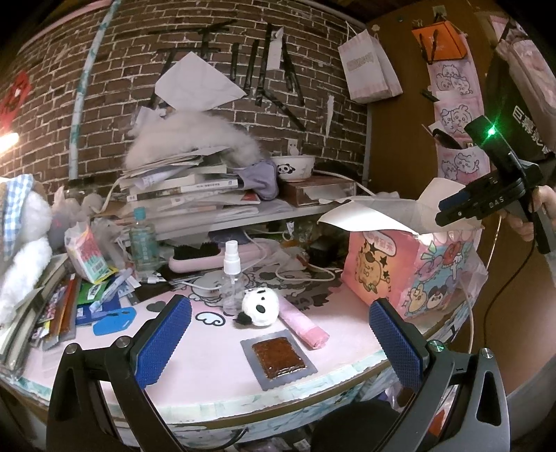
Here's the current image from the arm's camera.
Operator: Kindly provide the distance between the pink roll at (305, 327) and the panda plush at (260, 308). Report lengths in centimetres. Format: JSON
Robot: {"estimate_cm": 6}
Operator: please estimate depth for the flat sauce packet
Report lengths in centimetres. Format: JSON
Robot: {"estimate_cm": 20}
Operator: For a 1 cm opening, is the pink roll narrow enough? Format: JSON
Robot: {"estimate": false}
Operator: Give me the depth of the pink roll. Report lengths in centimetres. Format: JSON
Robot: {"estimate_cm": 24}
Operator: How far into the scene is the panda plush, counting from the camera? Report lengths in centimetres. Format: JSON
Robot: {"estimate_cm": 25}
